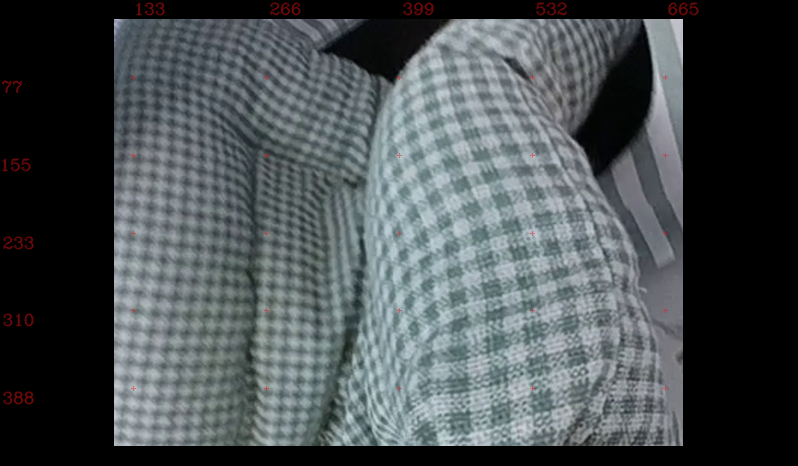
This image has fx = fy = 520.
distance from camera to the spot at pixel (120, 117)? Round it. roughly 18 cm
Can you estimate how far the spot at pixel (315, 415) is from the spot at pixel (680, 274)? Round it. roughly 18 cm
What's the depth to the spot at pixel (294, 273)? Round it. roughly 21 cm
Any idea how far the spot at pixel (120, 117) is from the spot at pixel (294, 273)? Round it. roughly 10 cm
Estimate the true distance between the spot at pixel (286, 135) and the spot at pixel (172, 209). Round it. roughly 7 cm
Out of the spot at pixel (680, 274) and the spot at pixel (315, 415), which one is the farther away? the spot at pixel (680, 274)
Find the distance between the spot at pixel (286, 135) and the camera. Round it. roughly 23 cm
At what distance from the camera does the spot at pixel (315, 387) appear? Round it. roughly 19 cm
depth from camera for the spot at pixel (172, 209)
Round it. roughly 18 cm
